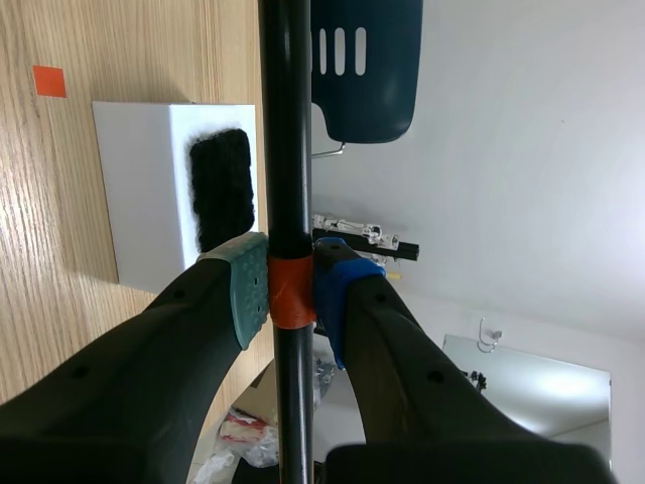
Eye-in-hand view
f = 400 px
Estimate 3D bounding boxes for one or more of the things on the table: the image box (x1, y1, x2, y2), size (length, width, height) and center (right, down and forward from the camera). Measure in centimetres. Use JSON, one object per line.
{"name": "white box", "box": [93, 102, 258, 293], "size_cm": [14.9, 10.1, 7.9], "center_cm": [-12.3, -4.3, 34.8]}

